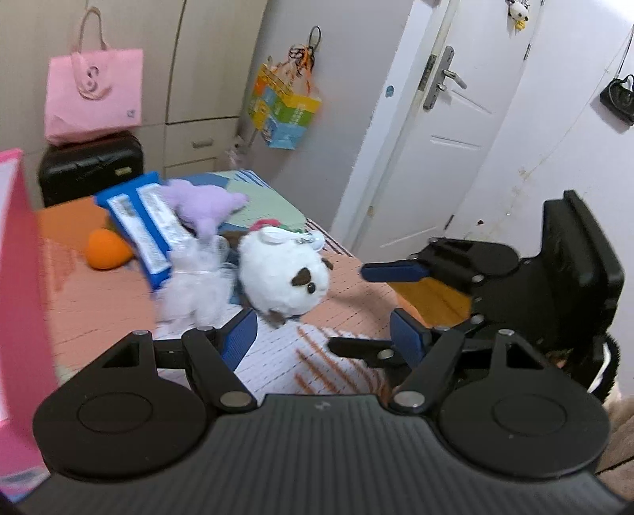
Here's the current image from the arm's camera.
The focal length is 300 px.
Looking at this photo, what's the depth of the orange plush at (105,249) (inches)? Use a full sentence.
Measured from the camera, the orange plush at (105,249) is 9.1 inches away.
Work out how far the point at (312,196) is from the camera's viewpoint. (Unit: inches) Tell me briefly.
The camera depth at the point at (312,196) is 39.6 inches.
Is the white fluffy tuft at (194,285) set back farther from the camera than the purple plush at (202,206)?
No
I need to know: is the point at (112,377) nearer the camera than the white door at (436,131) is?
Yes
